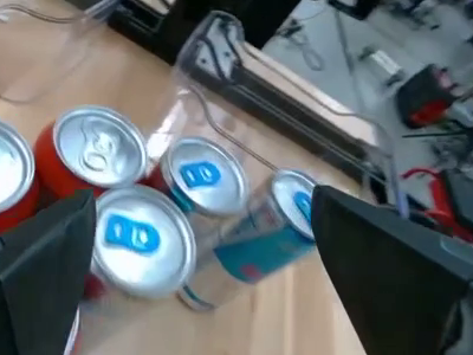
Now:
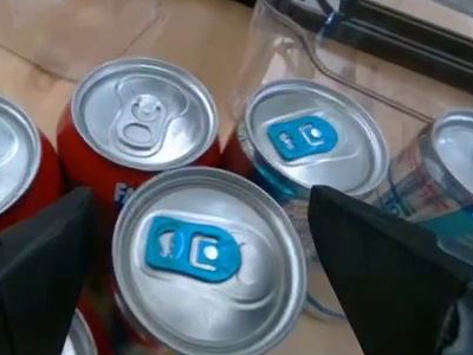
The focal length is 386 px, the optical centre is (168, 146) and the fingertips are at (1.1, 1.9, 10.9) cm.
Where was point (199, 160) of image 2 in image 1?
[135, 182]
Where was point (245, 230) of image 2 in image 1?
[163, 227]
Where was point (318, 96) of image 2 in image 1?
[213, 150]
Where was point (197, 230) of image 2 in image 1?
[136, 224]
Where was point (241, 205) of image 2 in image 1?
[162, 212]
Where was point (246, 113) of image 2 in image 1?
[168, 154]
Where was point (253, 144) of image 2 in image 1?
[172, 176]
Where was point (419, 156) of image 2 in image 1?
[265, 194]
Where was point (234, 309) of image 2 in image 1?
[153, 268]
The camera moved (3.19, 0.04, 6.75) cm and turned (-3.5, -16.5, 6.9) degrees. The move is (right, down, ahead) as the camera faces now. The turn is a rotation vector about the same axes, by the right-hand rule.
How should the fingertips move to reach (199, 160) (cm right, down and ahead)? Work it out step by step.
Same point in image 1: (135, 182)
Lens distortion: small
Without the rotation = (135, 182) rotated by (3.5, 16.5, -6.9) degrees = (250, 156)
Shift in x = 250 - 199 = 51 px
Pixels from centre = 250 - 168 = 82 px
Depth = (focal length * move right - pixels from centre * move ahead) / shift = (386 * 3.19 - 82 * 6.75) / 51 = (1231.34 - 553.5) / 51 = 677.84 / 51 = 13.3 cm
Right of the camera = (x - centre x) * depth / focal length = (199 - 168) * 13.3 / 386 = 1.1 cm
Down from the camera = (y - centre y) * depth / focal length = (160 - 146) * 13.3 / 386 = 0.5 cm
From the fingertips = (right, down, depth) - fingertips = (1.1, 0.5, 13.3) - (1.1, 1.9, 10.9) = (0.0, -1.4, 2.4) cm
Between the fingers? no
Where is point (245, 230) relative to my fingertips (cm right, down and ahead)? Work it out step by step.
Same point in image 1: (163, 227)
Lens distortion: small
Without the rotation = (163, 227) rotated by (3.5, 16.5, -6.9) degrees = (285, 199)
Shift in x = 285 - 245 = 40 px
Pixels from centre = 285 - 168 = 117 px
Depth = (focal length * move right - pixels from centre * move ahead) / shift = (386 * 3.19 - 117 * 6.75) / 40 = (1231.34 - 789.75) / 40 = 441.59 / 40 = 11.0 cm
Right of the camera = (x - centre x) * depth / focal length = (245 - 168) * 11.0 / 386 = 2.2 cm
Down from the camera = (y - centre y) * depth / focal length = (230 - 146) * 11.0 / 386 = 2.4 cm
From the fingertips = (right, down, depth) - fingertips = (2.2, 2.4, 11.0) - (1.1, 1.9, 10.9) = (1.1, 0.5, 0.1) cm
Between the fingers? yes
